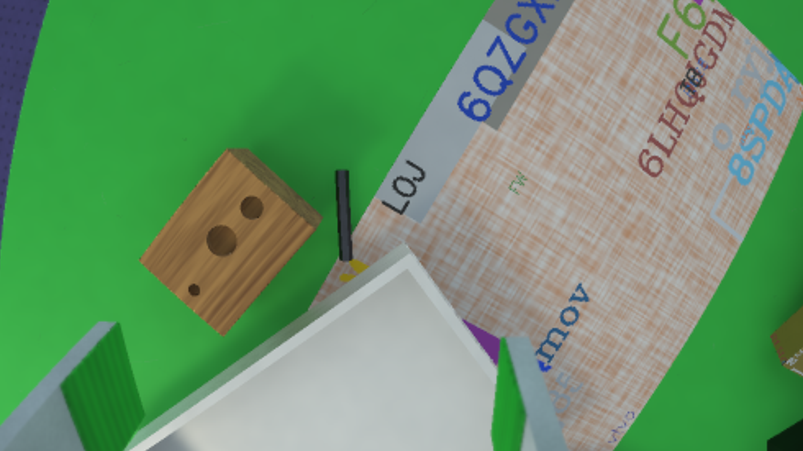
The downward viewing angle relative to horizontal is 81°.
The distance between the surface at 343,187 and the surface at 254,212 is 2.3 inches.
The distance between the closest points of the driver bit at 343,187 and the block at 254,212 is 0.3 inches.
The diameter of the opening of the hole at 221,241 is 0.6 inches.
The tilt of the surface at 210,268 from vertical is 90°.
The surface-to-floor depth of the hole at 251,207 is 0.3 inches.
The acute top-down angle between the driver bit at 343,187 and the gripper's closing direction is 88°.
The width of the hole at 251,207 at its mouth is 0.5 inches.
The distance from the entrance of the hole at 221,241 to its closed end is 0.3 inches.
